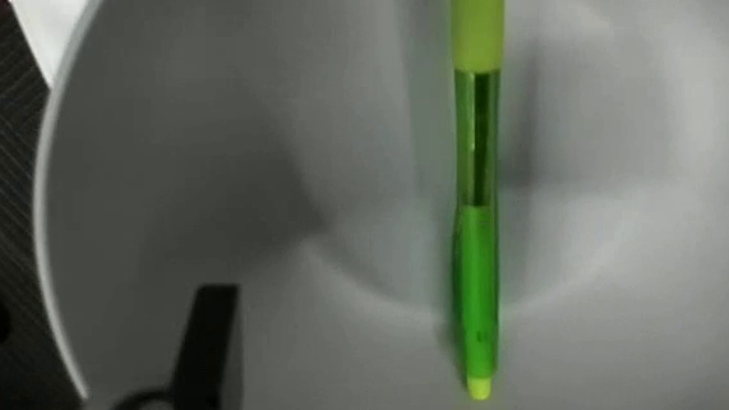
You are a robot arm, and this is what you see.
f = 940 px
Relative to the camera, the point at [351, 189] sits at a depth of 9.7 inches.
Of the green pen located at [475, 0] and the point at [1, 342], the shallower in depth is the green pen located at [475, 0].
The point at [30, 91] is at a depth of 38.0 inches.
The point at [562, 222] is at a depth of 10.0 inches.
